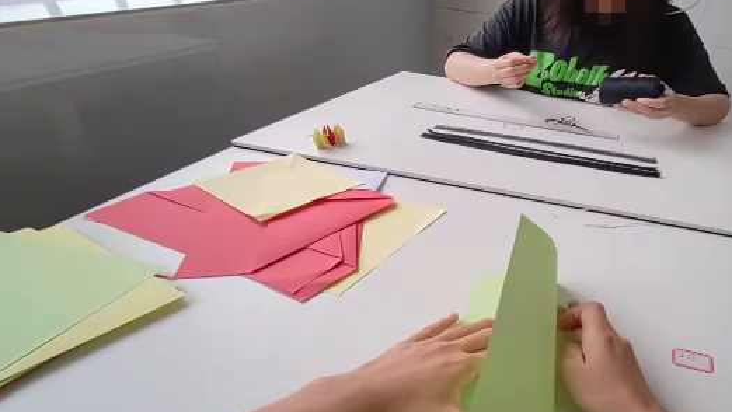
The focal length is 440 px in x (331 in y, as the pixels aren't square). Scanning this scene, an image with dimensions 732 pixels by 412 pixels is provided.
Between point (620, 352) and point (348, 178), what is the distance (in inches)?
18.69

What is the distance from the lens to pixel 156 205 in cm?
64.7

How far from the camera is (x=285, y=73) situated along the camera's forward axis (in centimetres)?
130.8

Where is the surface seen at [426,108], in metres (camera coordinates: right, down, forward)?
(0.126, -0.247, 0.912)

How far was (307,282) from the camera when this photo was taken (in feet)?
1.561

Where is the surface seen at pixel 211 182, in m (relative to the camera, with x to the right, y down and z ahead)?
(-0.181, -0.032, 0.683)

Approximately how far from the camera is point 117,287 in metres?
0.491

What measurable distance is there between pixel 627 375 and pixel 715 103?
0.908 m

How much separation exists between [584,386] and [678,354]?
140mm

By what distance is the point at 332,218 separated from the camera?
1.871 feet

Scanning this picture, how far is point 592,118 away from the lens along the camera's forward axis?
0.864 m

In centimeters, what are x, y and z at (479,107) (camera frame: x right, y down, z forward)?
(23.2, -26.3, 91.9)

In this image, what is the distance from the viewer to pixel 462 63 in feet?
3.378

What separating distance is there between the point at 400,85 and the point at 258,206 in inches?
23.67

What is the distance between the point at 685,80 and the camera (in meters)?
0.852

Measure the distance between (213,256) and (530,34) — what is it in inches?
35.42

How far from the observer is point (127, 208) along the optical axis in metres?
0.650
